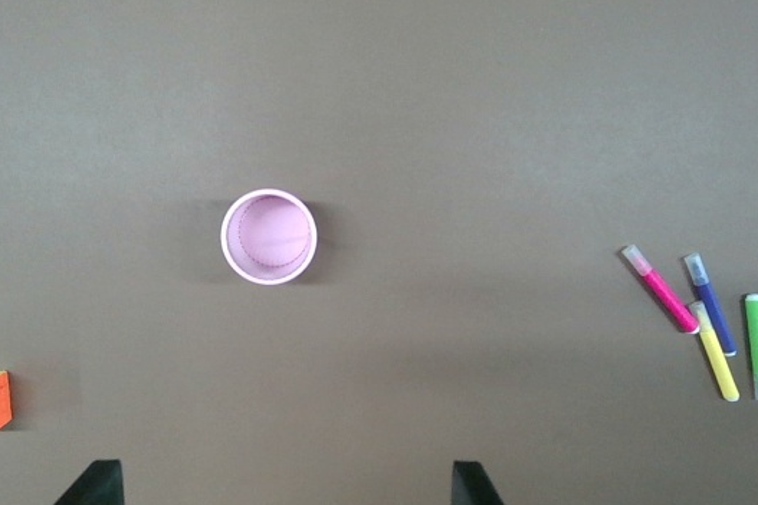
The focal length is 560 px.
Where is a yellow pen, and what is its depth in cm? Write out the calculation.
Location: (708, 337)
Endpoints: (695, 303), (733, 401)
Size in pixels = √((733 − 695)² + (401 − 303)²) = 105 px
Physical size ≈ 13.0 cm
Distance = focal length × physical size / size in pixels = 560 × 13.0 / 105 = 69.3 cm
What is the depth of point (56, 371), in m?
0.635
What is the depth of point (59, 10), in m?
0.575
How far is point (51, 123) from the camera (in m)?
0.592
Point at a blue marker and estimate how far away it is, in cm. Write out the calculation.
Location: (695, 262)
Endpoints: (690, 255), (731, 355)
Size in pixels = √((731 − 690)² + (355 − 255)²) = 108 px
Physical size ≈ 13.1 cm
Distance = focal length × physical size / size in pixels = 560 × 13.1 / 108 = 67.9 cm
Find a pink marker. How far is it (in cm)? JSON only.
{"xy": [653, 279], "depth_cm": 63.5}
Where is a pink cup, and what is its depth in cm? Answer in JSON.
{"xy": [269, 229], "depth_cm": 61.5}
